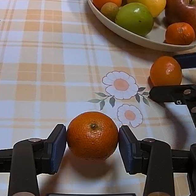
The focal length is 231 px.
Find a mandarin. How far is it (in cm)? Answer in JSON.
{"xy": [92, 136], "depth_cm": 14.3}
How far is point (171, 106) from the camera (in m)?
0.24
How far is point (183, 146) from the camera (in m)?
0.21
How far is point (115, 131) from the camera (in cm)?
15.1
